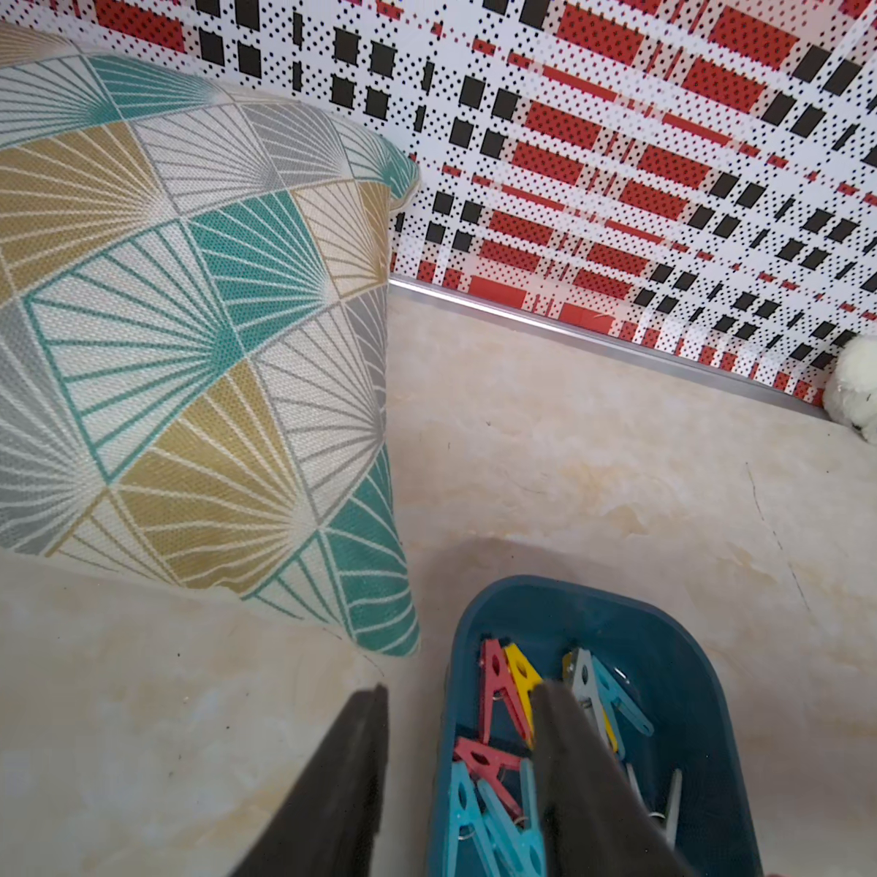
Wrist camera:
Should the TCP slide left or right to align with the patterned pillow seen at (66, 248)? left
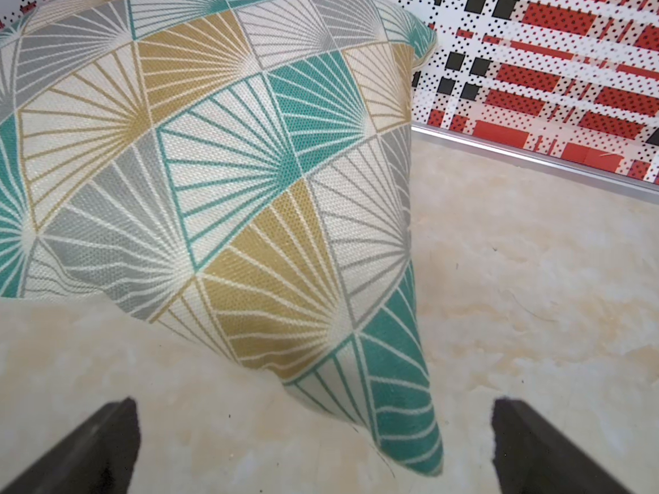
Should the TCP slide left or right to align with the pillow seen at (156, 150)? left
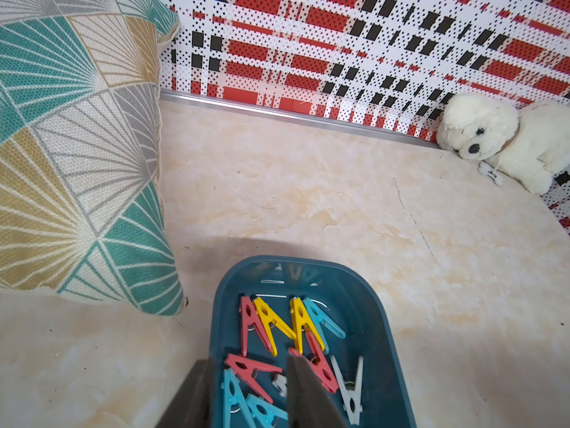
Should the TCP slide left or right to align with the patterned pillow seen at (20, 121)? left
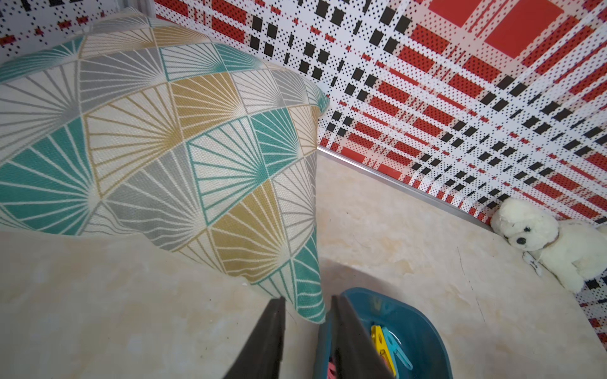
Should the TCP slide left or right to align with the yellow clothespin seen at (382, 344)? right
